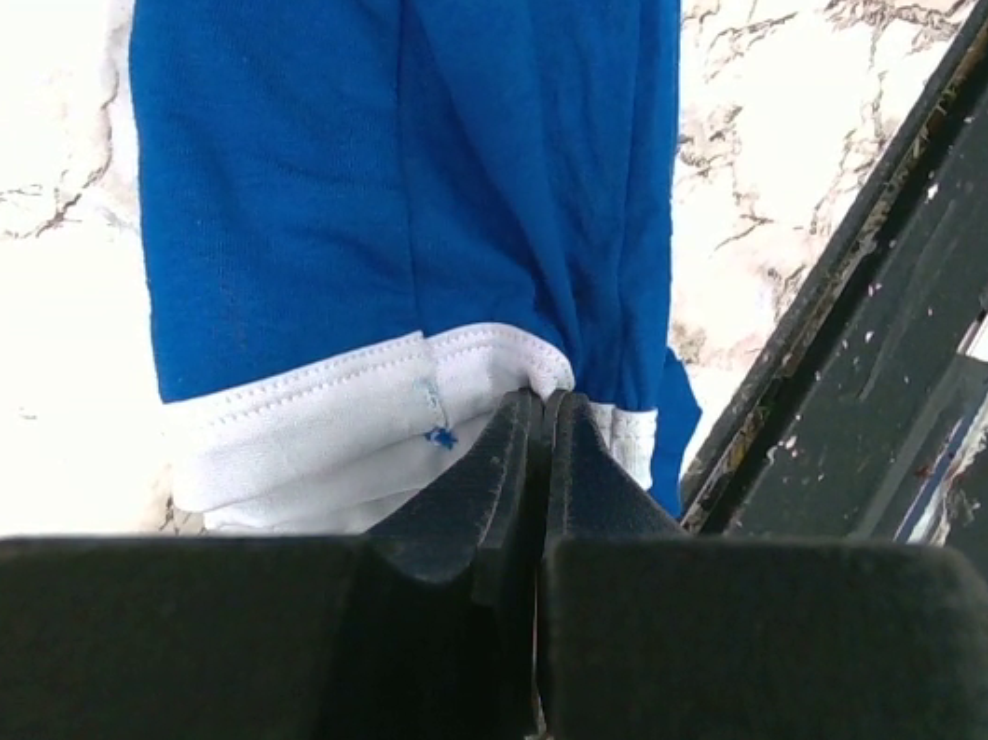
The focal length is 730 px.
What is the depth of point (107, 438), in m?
0.138
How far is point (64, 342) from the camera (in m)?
0.134
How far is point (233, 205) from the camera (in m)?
0.129
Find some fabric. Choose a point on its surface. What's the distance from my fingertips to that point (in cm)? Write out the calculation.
Where the fingertips would meet: at (549, 411), depth ≈ 14.9 cm
Fabric: at (403, 66), depth ≈ 14.0 cm
Ahead = object depth - fingertip depth = 14.0 - 14.9 = -0.9 cm
Right of the fingertips ≈ -2.8 cm
Down from the fingertips ≈ -6.7 cm
Distance = √(ahead² + right² + down²) = √((-0.9)² + (-2.8)² + (-6.7)²) = 7.3 cm
